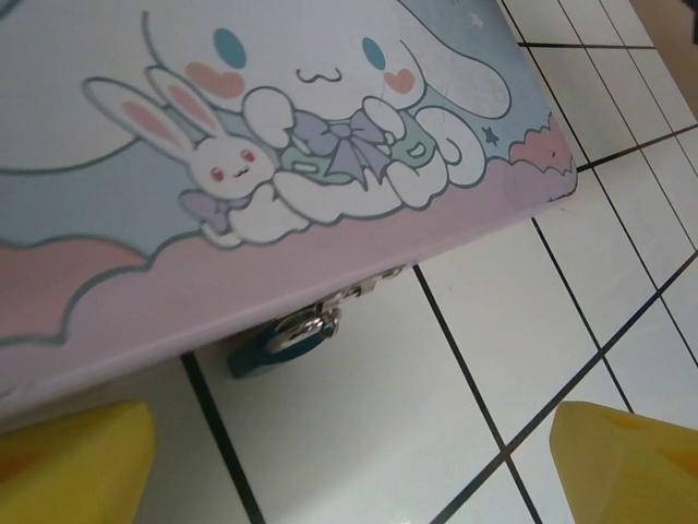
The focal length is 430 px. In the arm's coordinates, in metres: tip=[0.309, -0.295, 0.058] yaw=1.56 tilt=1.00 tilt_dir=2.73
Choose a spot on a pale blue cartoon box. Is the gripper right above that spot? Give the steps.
Pale blue cartoon box: at (273, 132)
Going straight down, the gripper lands at: (268, 431)
Gap right in the image ~ -0.033 m
Gap up in the image ~ 0.045 m
Image right, in the arm's axes = (cos(yaw), sin(yaw)) = (cos(1.56), sin(1.56)) = (0.011, 1.000)
Image up, in the arm's axes = (-sin(yaw), cos(yaw)) = (-1.000, 0.011)
Move = gap right * image right + gap up * image up = -0.033 * (0.011, 1.000) + 0.045 * (-1.000, 0.011) = (-0.045, -0.033) m
Target = tip + move = (0.309, -0.295) + (-0.045, -0.033) = (0.264, -0.328) m
Length of the move = sqrt((-0.045)**2 + (-0.033)**2) = 0.056 m
Lined up (within 0.02 m)? 0.056 >= 0.02, so no
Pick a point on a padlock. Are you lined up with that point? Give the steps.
Padlock: at (278, 344)
Going straight down, the gripper lands at: (268, 431)
Gap right in the image ~ -0.012 m (as if seen from straight overhead; perspective puts the point's pixel right of the landing spot)
Gap up in the image ~ 0.019 m
Image right, in the arm's axes = (cos(yaw), sin(yaw)) = (cos(1.56), sin(1.56)) = (0.011, 1.000)
Image up, in the arm's axes = (-sin(yaw), cos(yaw)) = (-1.000, 0.011)
Move = gap right * image right + gap up * image up = -0.012 * (0.011, 1.000) + 0.019 * (-1.000, 0.011) = (-0.019, -0.012) m
Target = tip + move = (0.309, -0.295) + (-0.019, -0.012) = (0.290, -0.307) m
Length of the move = sqrt((-0.019)**2 + (-0.012)**2) = 0.022 m
Lined up (within 0.02 m)? 0.022 >= 0.02, so no
